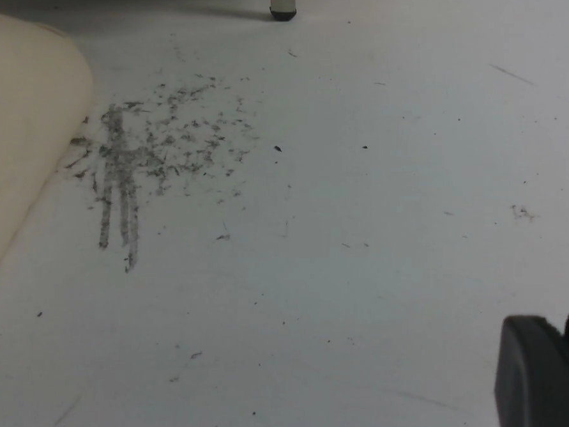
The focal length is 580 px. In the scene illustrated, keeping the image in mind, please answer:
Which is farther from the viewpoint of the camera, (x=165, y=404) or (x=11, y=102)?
(x=11, y=102)

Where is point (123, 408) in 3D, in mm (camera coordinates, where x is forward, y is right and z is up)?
(239, -65, -79)

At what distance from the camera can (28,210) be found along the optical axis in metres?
0.316

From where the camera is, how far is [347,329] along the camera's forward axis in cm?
26.3

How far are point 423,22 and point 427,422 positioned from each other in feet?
1.170

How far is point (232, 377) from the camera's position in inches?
9.74

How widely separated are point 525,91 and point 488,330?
216 millimetres

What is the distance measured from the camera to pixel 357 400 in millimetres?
238

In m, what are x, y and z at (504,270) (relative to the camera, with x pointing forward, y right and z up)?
(0.286, 0.111, -0.029)

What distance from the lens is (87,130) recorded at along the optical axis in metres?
0.376

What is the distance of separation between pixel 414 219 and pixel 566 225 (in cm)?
8.3

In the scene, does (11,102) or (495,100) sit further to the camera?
(495,100)

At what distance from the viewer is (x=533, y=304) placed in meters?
0.271

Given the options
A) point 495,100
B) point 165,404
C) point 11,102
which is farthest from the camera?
point 495,100

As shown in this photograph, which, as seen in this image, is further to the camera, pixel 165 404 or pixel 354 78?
pixel 354 78

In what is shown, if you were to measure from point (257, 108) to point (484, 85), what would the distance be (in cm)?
16.5

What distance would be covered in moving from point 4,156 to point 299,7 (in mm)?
298

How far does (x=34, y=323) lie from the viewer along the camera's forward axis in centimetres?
27.0

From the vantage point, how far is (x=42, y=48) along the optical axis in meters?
0.353

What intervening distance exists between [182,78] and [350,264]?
20.8cm

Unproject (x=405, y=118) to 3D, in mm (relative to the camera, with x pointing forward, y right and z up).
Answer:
(384, 81, 63)

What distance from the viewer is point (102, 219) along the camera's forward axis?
31.8 centimetres

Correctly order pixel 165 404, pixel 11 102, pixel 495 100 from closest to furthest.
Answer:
pixel 165 404
pixel 11 102
pixel 495 100
